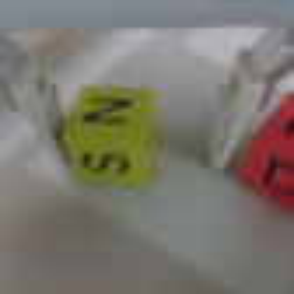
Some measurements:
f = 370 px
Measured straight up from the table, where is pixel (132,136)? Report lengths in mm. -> 35 mm
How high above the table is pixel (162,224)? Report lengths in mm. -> 0 mm
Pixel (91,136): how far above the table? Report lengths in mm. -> 34 mm
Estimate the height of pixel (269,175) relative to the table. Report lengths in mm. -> 17 mm
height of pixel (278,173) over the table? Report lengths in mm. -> 21 mm
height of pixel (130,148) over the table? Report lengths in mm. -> 29 mm
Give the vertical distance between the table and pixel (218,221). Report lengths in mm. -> 0 mm
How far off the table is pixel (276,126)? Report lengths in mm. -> 36 mm
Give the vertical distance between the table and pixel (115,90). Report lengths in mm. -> 34 mm
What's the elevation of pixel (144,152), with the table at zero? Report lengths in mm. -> 25 mm
